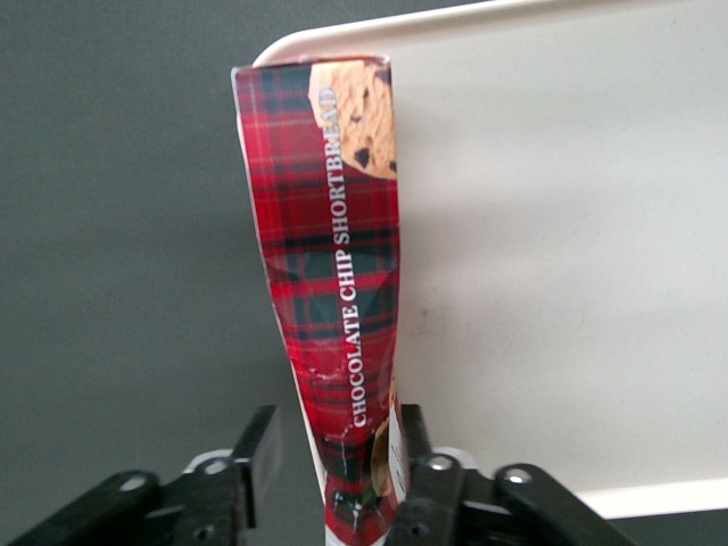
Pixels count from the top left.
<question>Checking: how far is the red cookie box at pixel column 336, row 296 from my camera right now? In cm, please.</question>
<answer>approximately 12.7cm</answer>
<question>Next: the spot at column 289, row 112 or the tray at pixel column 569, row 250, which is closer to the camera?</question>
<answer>the spot at column 289, row 112</answer>
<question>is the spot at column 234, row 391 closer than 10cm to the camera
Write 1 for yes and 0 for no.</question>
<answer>0</answer>
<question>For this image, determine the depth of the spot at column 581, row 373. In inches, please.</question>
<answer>approximately 8.1in</answer>
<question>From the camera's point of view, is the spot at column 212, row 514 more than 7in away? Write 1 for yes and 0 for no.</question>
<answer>0</answer>
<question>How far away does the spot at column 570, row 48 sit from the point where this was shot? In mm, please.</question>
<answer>approximately 162mm</answer>
